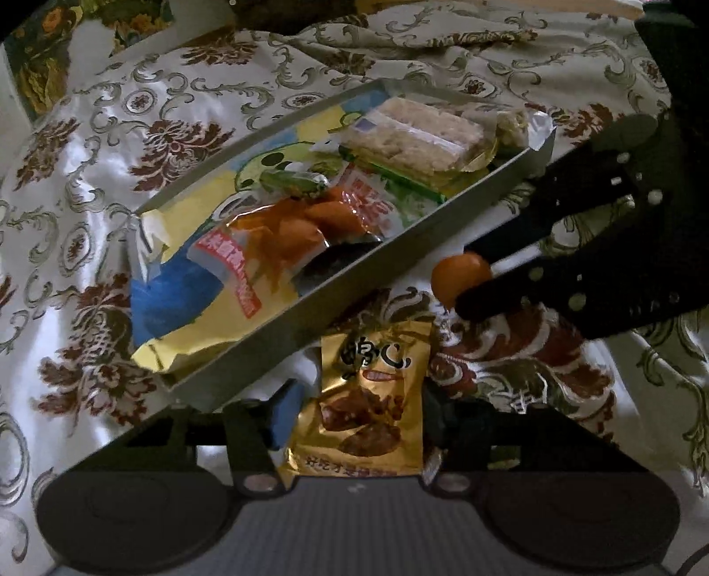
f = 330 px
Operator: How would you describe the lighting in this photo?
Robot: Rather dim and uneven
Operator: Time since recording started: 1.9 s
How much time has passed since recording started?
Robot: 1.9 seconds have passed since recording started.
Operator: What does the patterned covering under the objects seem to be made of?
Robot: It seems to be made of fabric.
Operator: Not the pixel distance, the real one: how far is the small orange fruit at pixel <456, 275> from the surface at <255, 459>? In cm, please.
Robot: Roughly 12.9 centimeters.
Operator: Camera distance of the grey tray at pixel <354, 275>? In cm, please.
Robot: Roughly 17.2 centimeters.
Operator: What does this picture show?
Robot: A black gripper is over a patterned cloth with a gold packet between its fingers, near an open box of wrapped snacks, while another black gripper holds a small orange round object.
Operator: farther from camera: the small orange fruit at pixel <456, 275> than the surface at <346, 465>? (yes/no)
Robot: Yes.
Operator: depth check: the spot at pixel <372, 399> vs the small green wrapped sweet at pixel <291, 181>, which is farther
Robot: The small green wrapped sweet.
